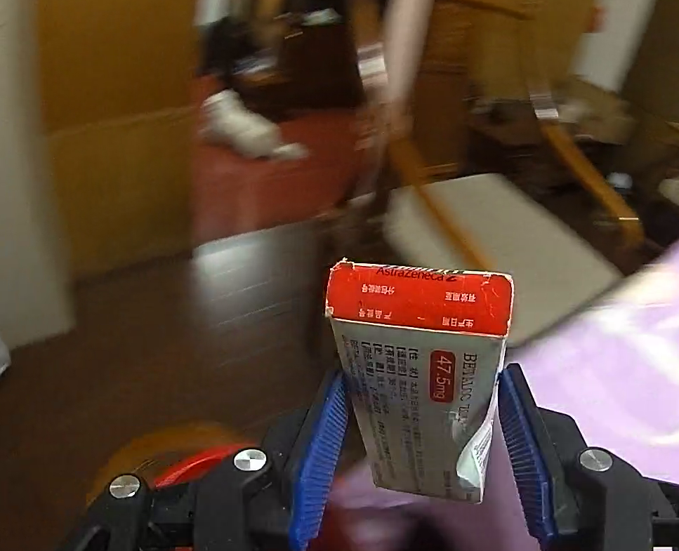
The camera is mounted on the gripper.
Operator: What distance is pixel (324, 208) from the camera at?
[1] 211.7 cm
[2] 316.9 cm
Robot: [1]
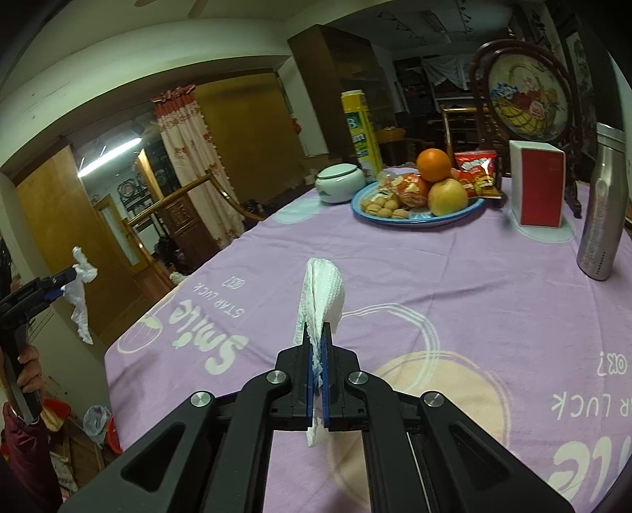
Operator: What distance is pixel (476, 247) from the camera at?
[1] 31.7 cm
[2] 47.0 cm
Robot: [1]
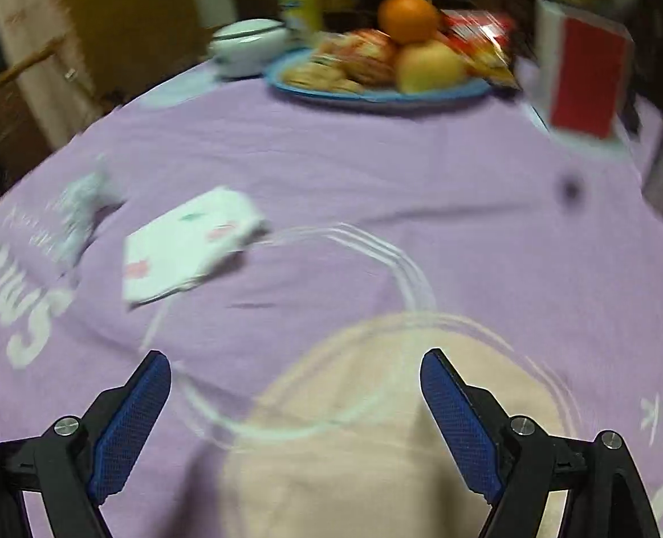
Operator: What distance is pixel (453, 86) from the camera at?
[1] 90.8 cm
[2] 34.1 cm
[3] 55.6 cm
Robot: [2]
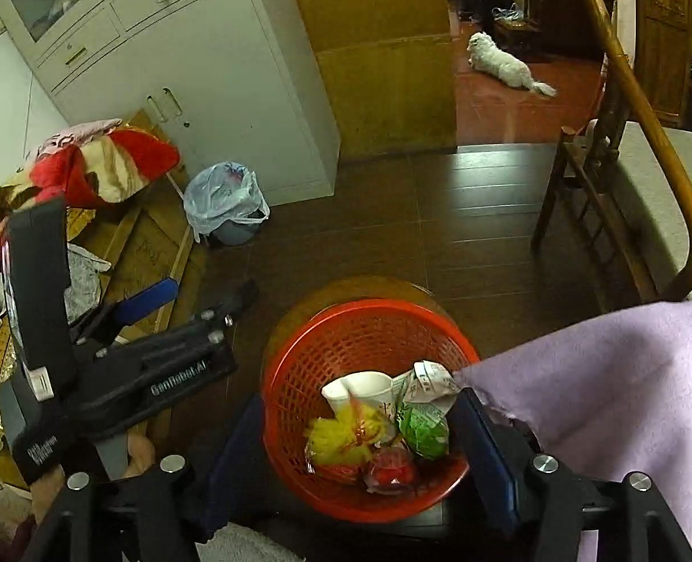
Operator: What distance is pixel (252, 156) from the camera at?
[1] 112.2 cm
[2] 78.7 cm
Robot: [1]
